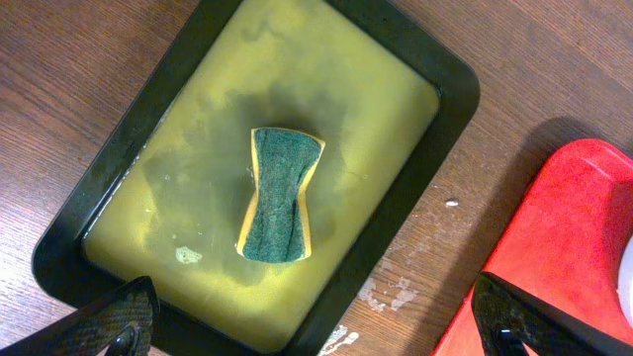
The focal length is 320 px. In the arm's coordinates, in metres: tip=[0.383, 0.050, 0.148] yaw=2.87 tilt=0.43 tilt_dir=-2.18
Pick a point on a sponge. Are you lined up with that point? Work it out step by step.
Sponge: at (273, 242)
Going straight down, the gripper lands at: (287, 219)
Offset right in the image ≈ -0.009 m
Offset up in the image ≈ -0.015 m
Image right, in the arm's axes = (cos(yaw), sin(yaw)) = (cos(2.87), sin(2.87)) = (-0.963, 0.268)
Image up, in the arm's axes = (-sin(yaw), cos(yaw)) = (-0.268, -0.963)
Move = offset right * image right + offset up * image up = -0.009 * (-0.963, 0.268) + (-0.015) * (-0.268, -0.963) = (0.013, 0.012) m
Goal = tip + move = (0.383, 0.050) + (0.013, 0.012) = (0.396, 0.062) m
Length of the move = sqrt(0.013^2 + 0.012^2) = 0.018 m
Lined up (within 0.02 m)? 0.018 < 0.02, so yes
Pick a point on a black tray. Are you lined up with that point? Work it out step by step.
Black tray: at (69, 278)
Going straight down, the gripper lands at: (287, 219)
Offset right in the image ≈ -0.140 m
Offset up in the image ≈ -0.037 m
Image right, in the arm's axes = (cos(yaw), sin(yaw)) = (cos(2.87), sin(2.87)) = (-0.963, 0.268)
Image up, in the arm's axes = (-sin(yaw), cos(yaw)) = (-0.268, -0.963)
Move = offset right * image right + offset up * image up = -0.140 * (-0.963, 0.268) + (-0.037) * (-0.268, -0.963) = (0.145, -0.002) m
Goal = tip + move = (0.383, 0.050) + (0.145, -0.002) = (0.528, 0.048) m
Length of the move = sqrt(0.145^2 + (-0.002)^2) = 0.145 m
Lined up (within 0.02 m)? 0.145 >= 0.02, so no
